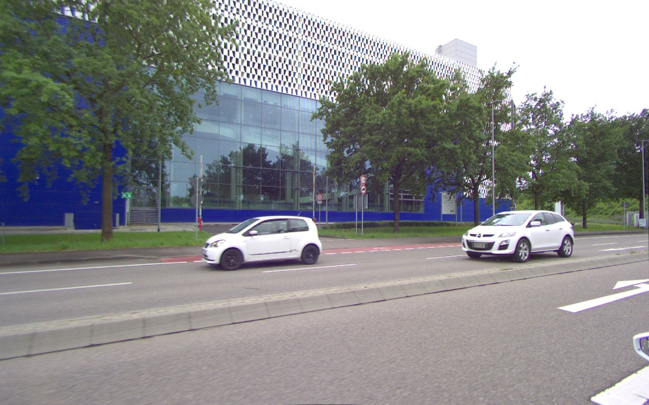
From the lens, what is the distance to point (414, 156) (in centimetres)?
2180

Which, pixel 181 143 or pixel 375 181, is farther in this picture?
pixel 375 181

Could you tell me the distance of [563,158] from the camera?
3573cm

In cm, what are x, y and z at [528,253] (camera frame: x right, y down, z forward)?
(649, 152, 1069)

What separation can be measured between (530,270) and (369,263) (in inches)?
161

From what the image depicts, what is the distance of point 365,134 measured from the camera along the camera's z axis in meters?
22.4

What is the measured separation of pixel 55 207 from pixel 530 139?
43.4 metres

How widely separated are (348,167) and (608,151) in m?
34.6

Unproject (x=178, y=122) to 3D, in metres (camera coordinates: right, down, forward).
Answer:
(-9.31, -5.00, 20.85)

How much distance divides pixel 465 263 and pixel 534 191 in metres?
33.3

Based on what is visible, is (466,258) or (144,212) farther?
(144,212)

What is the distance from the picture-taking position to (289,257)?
10075mm

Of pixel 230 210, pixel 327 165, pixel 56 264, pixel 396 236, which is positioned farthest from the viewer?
pixel 230 210

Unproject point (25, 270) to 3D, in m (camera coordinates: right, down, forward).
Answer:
(-7.98, 1.66, 8.80)

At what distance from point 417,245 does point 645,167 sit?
1989 inches

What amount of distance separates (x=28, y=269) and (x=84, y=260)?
2016mm

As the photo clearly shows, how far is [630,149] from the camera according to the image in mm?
45001

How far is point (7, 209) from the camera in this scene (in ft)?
84.2

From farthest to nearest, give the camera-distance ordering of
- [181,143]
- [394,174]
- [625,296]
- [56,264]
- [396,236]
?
[394,174], [396,236], [181,143], [56,264], [625,296]

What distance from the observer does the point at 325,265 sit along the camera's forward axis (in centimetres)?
945

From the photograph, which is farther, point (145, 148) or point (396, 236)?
point (396, 236)

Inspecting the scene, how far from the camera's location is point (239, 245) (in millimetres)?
9345

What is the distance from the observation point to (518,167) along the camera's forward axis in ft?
91.3
